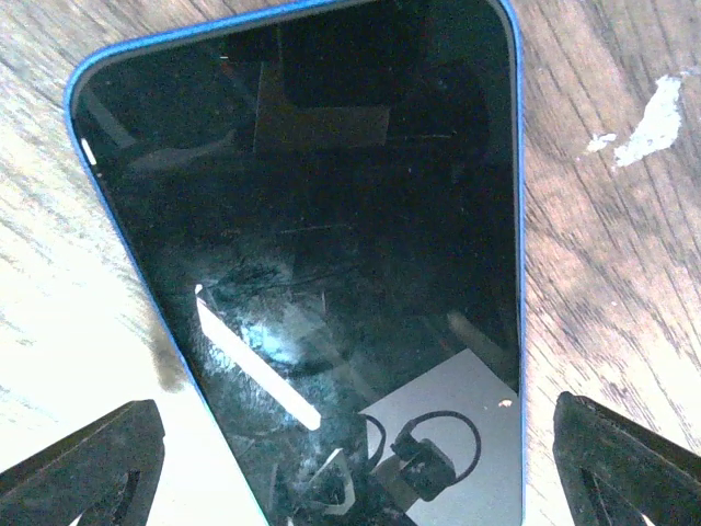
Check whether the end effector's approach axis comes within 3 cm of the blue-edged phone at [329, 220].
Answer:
nope
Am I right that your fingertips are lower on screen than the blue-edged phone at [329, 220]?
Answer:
yep
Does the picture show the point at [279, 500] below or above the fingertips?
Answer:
below
